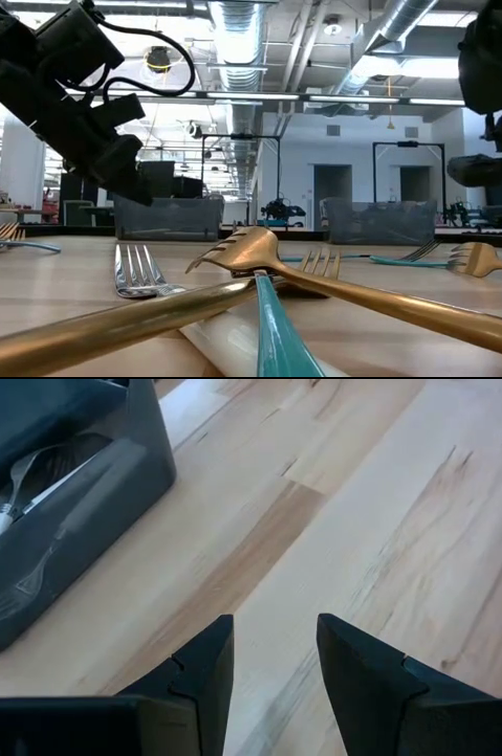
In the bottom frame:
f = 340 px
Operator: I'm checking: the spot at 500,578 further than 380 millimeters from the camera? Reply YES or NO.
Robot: NO
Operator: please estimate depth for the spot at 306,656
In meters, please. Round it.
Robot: I'd estimate 0.16 meters.
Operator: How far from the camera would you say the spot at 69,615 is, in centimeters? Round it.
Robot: Estimated at 19 centimeters.
